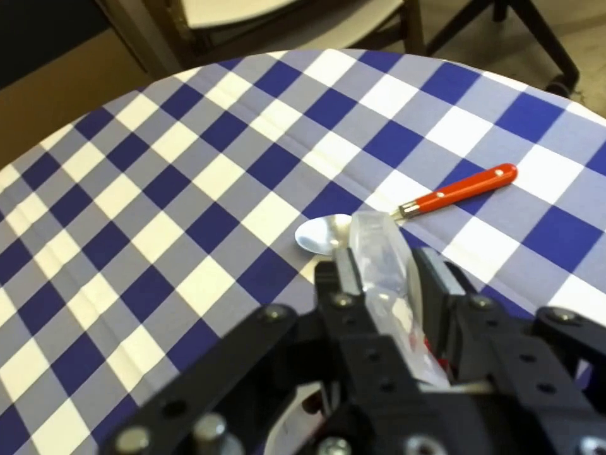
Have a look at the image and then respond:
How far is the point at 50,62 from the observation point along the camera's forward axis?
1035mm

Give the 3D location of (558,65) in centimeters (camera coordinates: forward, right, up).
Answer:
(133.4, 72.9, 46.3)

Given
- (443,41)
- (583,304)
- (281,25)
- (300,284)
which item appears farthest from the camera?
(443,41)

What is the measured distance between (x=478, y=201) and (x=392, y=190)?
7.6 centimetres

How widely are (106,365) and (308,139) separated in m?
0.301

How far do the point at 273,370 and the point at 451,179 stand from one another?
1.165ft

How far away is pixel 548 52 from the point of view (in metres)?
1.328

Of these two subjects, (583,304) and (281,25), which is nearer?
(583,304)

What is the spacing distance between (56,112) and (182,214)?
32.64 inches

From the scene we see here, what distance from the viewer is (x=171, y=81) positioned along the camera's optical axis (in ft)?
1.997

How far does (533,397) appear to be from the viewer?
0.088m

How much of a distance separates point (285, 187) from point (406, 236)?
0.447 feet

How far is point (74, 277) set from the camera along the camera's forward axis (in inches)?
19.55

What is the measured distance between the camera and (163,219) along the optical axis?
499 millimetres

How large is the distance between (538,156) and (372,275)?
0.324 metres

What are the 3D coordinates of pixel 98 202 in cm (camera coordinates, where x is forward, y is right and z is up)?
(54.0, -24.0, 2.9)

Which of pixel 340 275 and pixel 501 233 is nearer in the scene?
pixel 340 275

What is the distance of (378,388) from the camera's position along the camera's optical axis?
0.089 metres

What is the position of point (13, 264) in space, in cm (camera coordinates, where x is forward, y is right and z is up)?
(53.2, -33.5, -4.3)

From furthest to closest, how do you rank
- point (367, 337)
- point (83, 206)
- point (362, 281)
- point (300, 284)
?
1. point (83, 206)
2. point (300, 284)
3. point (362, 281)
4. point (367, 337)

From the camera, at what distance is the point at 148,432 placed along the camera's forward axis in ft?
0.272

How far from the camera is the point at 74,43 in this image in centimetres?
102.6

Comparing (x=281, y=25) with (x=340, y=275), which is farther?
(x=281, y=25)
